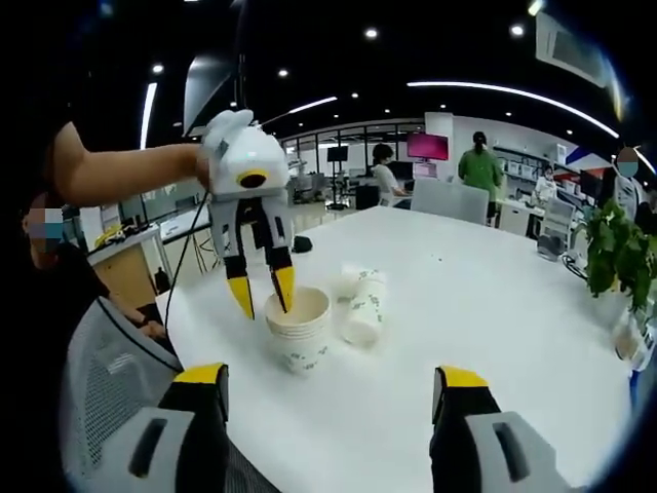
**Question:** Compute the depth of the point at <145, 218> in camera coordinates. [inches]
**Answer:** 152.8 inches or so.

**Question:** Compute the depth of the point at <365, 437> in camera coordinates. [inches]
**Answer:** 6.8 inches or so.

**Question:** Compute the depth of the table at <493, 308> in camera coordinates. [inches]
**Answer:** 13.2 inches or so.

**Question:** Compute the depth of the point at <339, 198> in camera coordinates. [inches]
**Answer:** 193.4 inches or so.

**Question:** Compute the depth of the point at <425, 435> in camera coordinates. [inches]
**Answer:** 6.3 inches or so.

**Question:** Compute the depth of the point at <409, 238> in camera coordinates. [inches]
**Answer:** 27.9 inches or so.

